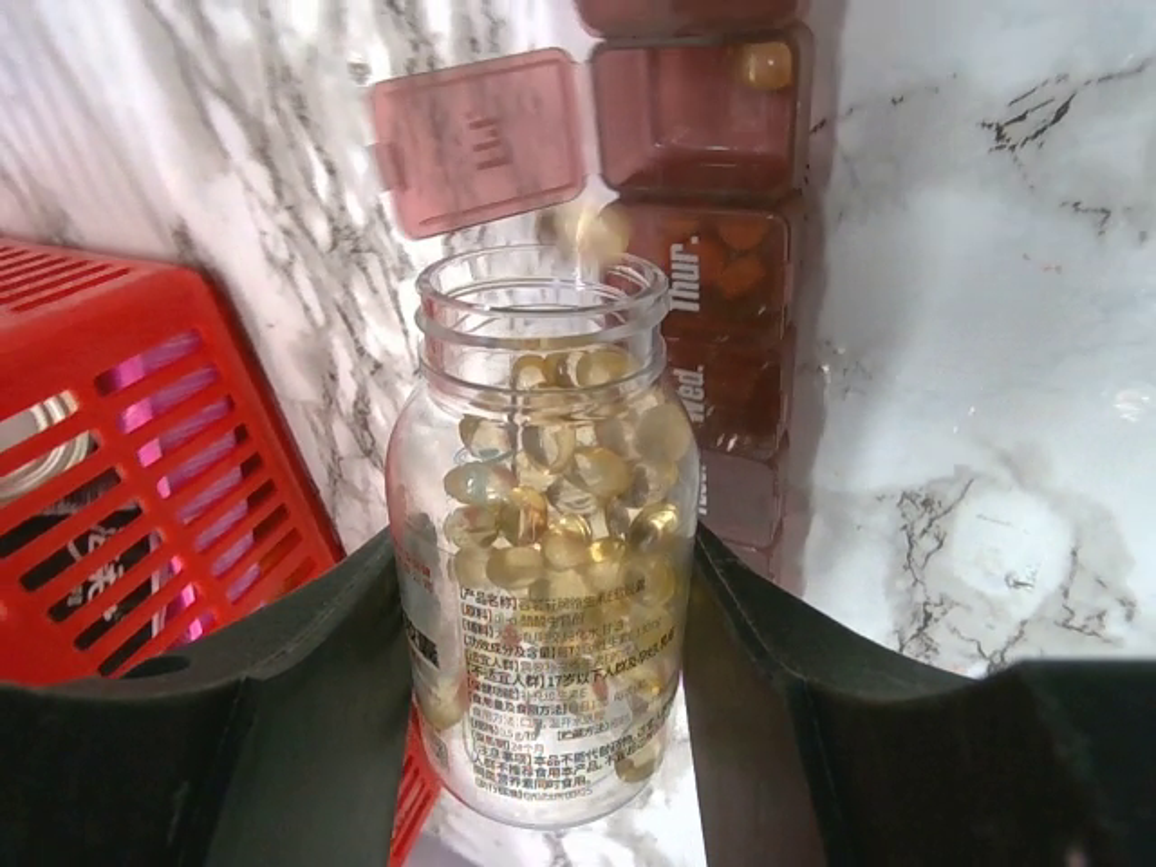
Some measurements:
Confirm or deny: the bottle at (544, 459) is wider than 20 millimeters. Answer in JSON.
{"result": true}
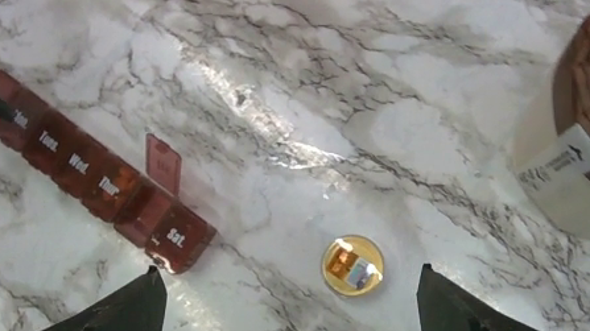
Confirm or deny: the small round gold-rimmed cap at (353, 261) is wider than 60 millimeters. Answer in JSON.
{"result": false}
